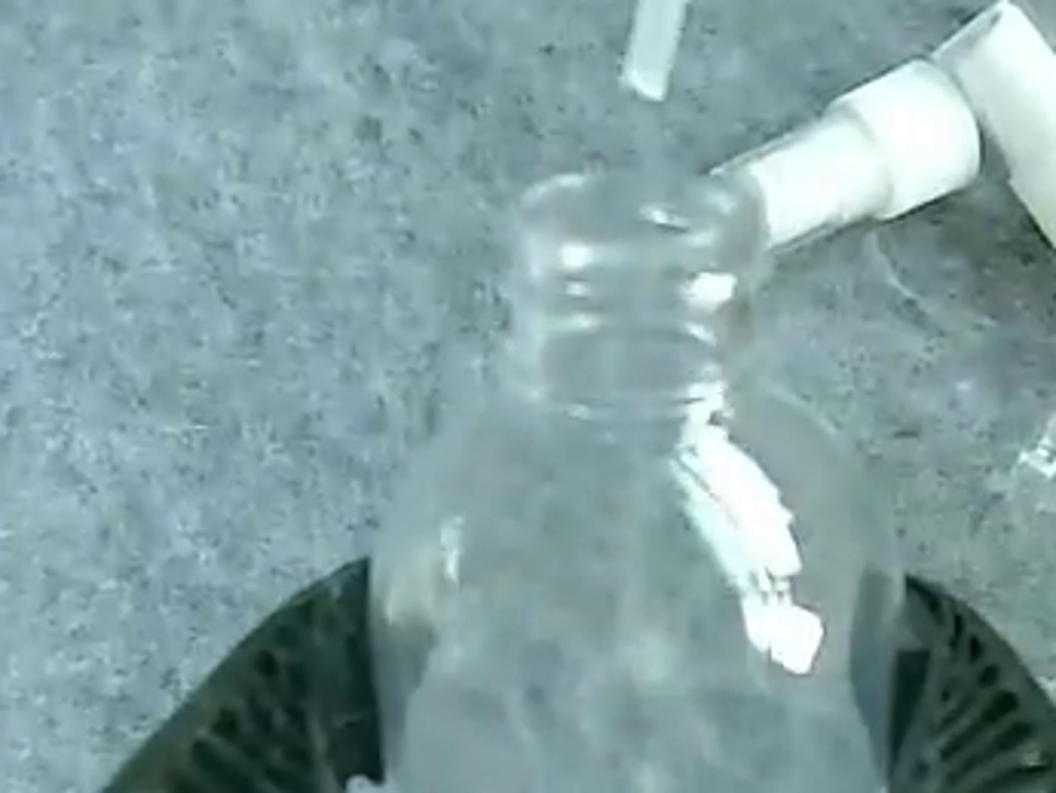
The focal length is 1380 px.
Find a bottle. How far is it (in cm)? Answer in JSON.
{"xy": [641, 577], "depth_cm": 13.0}
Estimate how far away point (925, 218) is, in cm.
24.1
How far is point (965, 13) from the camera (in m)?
0.259
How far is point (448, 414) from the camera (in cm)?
21.7
